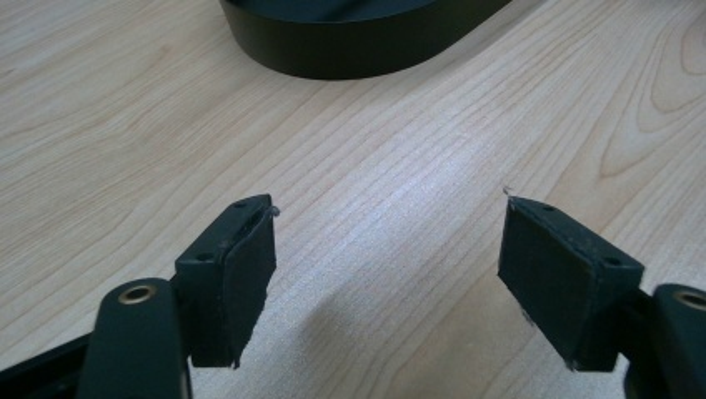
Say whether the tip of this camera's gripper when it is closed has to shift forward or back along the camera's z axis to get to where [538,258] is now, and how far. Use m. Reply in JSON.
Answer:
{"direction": "back", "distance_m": 0.034}

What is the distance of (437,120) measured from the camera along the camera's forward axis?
0.525ft

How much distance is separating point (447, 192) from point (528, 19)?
12.1 cm

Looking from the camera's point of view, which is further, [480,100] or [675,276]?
[480,100]

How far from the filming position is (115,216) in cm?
15.0

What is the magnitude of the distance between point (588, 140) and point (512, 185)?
0.040 metres

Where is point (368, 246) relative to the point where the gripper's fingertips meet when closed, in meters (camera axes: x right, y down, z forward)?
(-0.004, 0.010, 0.018)

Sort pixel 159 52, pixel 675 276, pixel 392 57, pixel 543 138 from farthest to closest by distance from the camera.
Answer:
pixel 159 52 > pixel 392 57 > pixel 543 138 > pixel 675 276

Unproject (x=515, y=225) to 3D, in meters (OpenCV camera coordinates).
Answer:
(0.039, 0.006, 0.088)

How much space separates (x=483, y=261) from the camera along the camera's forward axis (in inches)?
4.87

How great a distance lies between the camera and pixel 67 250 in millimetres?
144

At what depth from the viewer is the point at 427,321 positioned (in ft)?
0.379

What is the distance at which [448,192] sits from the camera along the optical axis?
0.460ft

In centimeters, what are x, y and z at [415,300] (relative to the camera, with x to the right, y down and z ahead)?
(2.1, 3.3, 11.9)

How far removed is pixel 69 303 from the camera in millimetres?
131

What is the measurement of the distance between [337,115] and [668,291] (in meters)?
0.135

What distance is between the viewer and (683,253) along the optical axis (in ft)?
0.388

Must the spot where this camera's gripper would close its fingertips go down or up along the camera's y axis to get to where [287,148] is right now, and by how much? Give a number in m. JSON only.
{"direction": "up", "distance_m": 0.030}

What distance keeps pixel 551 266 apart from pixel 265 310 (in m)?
0.089

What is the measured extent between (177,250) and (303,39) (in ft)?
0.350

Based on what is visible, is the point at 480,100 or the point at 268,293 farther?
the point at 480,100

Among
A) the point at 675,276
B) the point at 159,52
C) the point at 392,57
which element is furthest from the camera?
the point at 159,52

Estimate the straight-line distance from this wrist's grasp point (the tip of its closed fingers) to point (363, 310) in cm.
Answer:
3.0

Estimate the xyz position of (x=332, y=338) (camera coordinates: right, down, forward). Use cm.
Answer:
(-0.7, 4.4, 11.6)

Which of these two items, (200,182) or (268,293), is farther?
(200,182)

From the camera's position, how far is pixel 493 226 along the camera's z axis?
13.0 centimetres
